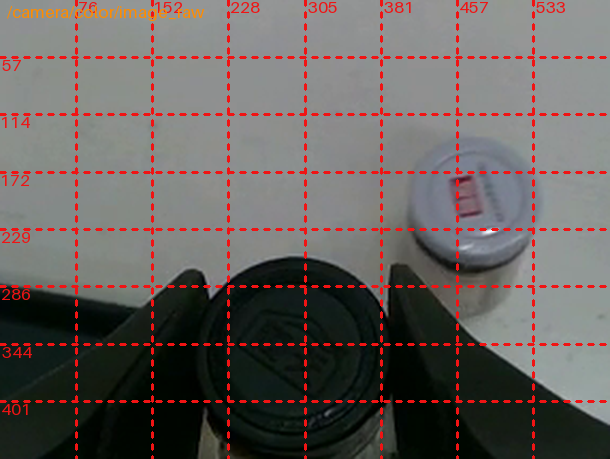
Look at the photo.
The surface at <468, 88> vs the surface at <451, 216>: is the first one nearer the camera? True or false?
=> False
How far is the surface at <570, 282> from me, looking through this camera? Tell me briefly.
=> 466 millimeters.
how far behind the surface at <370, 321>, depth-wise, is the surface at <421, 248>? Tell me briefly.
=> The surface at <421, 248> sits 270 millimeters further back.
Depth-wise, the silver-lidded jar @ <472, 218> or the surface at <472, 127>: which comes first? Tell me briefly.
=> That's the silver-lidded jar @ <472, 218>.
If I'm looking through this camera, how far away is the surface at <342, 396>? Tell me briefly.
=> Looks like 124 millimeters.
